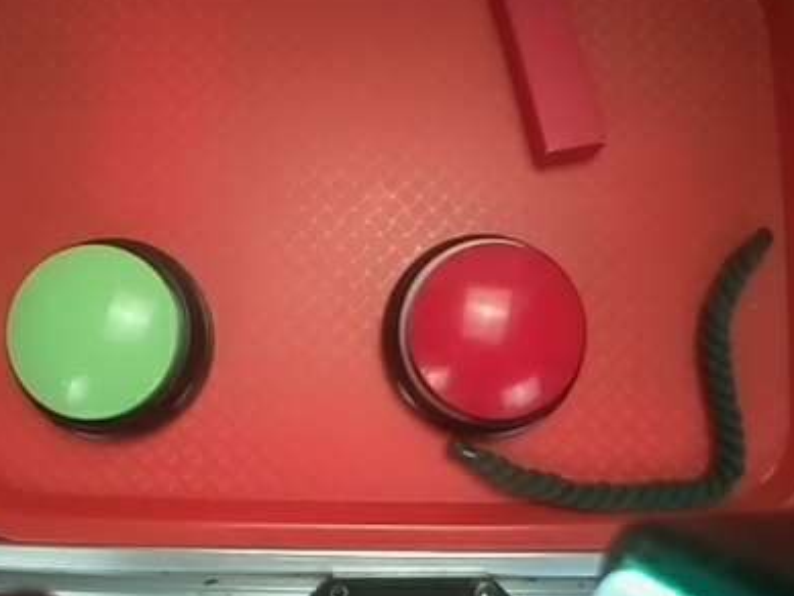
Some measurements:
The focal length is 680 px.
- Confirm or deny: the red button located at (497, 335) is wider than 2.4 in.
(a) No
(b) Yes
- (b)
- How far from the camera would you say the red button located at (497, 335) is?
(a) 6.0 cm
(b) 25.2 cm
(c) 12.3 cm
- (b)
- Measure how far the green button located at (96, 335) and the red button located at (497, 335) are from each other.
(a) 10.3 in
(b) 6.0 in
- (b)
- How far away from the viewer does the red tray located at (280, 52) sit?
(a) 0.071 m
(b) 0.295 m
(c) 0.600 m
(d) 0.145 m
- (b)
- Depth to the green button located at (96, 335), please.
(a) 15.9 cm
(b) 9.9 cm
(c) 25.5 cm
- (c)
